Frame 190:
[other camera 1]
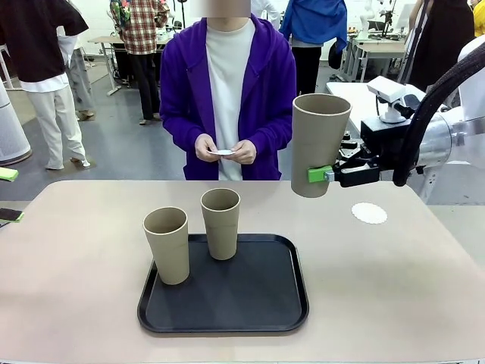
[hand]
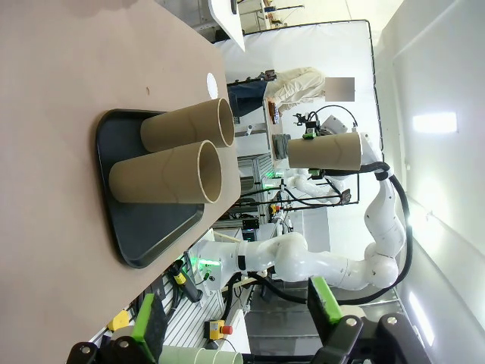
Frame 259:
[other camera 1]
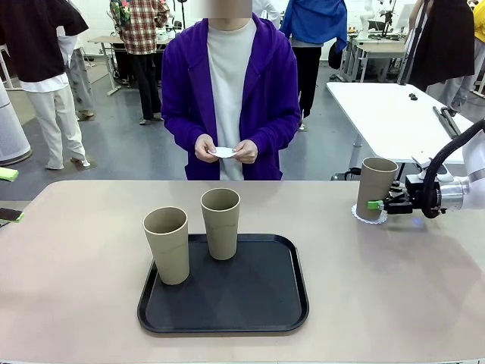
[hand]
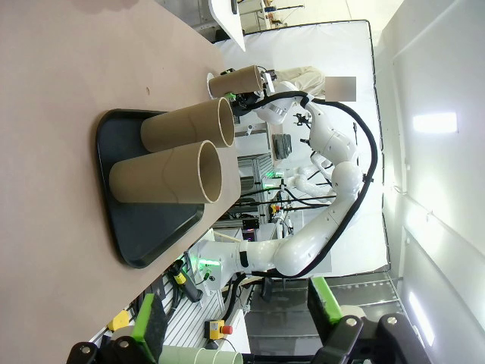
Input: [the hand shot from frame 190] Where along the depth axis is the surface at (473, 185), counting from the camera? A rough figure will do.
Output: 6 ft.
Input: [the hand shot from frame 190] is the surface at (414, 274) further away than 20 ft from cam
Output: No.
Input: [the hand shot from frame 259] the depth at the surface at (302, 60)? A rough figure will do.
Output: 10 ft.
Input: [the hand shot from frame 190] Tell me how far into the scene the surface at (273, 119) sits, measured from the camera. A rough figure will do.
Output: 8 ft.
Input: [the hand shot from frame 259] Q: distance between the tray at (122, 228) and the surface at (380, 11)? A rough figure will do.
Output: 15 ft.
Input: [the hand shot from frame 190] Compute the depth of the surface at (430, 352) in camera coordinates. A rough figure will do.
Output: 8 ft.
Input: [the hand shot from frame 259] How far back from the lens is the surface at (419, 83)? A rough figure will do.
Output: 9 ft.
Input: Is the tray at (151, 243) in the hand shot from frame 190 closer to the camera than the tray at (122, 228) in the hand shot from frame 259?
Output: No.
